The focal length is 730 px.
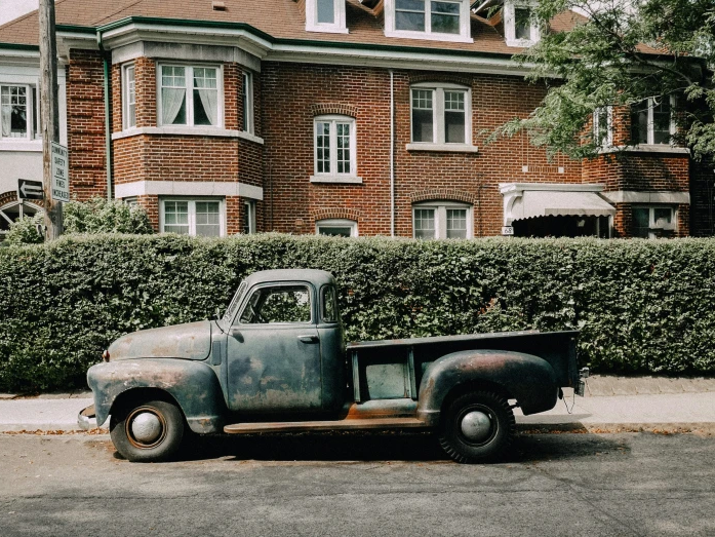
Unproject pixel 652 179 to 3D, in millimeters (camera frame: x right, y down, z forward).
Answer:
(7558, -2284, 18715)

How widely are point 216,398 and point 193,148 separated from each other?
9859 mm

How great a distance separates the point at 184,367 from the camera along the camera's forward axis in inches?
278

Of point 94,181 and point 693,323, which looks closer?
point 693,323

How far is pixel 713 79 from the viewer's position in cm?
1285

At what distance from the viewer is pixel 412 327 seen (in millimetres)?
10747

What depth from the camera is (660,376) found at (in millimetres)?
11191

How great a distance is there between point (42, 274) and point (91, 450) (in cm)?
342

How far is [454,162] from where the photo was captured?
18.5m

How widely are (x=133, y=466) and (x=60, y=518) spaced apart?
166 centimetres

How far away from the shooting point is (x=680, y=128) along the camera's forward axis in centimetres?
1770

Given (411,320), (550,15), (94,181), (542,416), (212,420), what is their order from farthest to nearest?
(94,181), (550,15), (411,320), (542,416), (212,420)

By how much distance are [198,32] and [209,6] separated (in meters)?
3.20

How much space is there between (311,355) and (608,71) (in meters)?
9.62

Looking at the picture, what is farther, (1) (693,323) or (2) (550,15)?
(2) (550,15)

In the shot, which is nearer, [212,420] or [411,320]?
[212,420]

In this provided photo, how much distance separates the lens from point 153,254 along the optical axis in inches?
406

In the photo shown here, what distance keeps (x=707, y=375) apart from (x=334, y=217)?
9251 millimetres

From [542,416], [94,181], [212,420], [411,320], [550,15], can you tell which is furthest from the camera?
[94,181]

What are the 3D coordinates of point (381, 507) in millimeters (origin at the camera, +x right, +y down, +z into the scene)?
(181, 1835, 5603)

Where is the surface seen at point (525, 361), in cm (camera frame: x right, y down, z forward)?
(163, 90, 706)

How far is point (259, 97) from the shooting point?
1716 centimetres

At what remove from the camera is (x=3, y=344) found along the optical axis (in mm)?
10261
